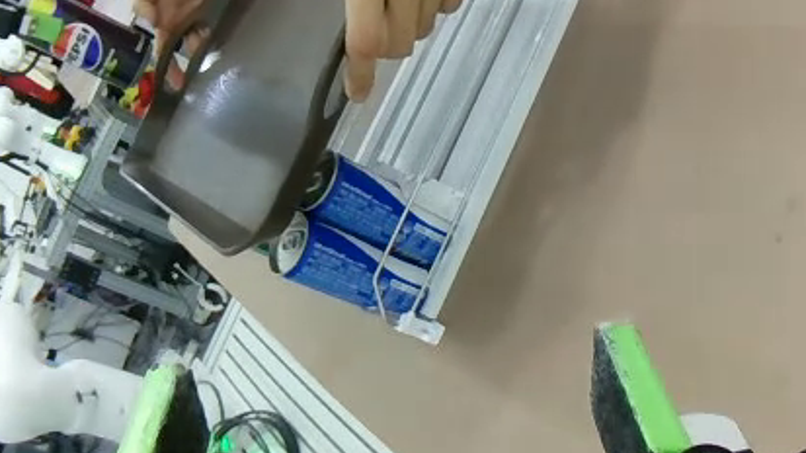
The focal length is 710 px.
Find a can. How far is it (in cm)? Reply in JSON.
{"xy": [354, 200], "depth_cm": 53.6}
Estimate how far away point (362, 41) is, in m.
0.41
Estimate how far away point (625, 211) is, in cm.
50.2
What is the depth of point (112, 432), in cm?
90.5
